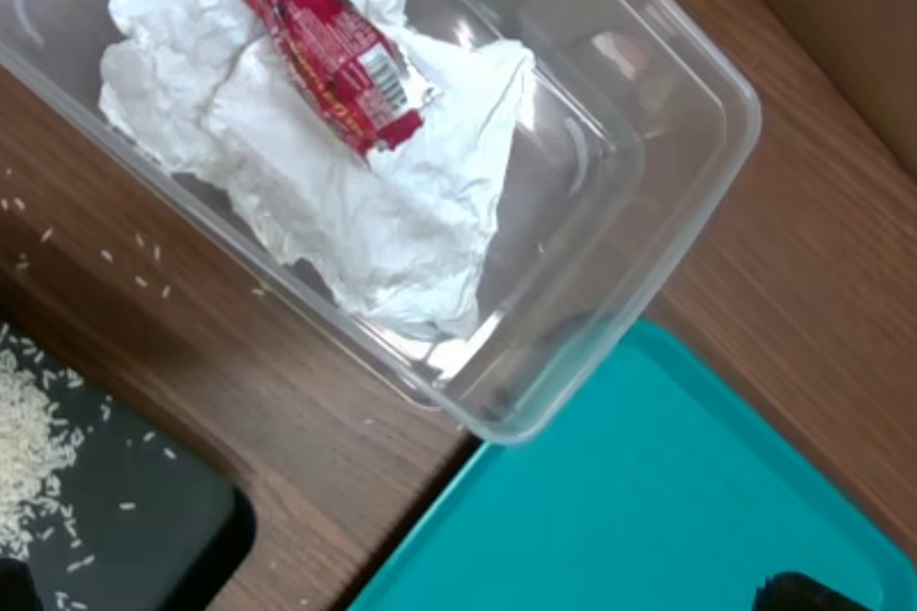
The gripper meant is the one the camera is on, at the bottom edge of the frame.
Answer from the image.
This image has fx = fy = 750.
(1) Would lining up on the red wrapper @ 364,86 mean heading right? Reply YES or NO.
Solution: NO.
